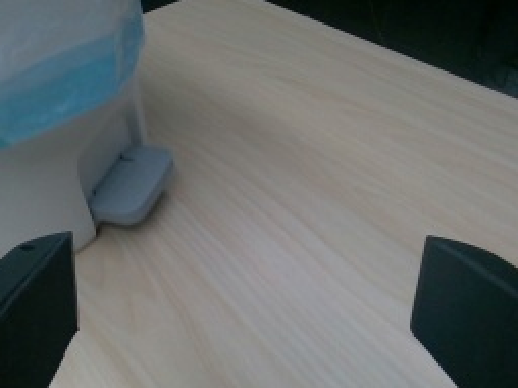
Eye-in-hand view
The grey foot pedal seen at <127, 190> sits 28.8 cm from the camera.
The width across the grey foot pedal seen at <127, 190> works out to 3.9 cm.
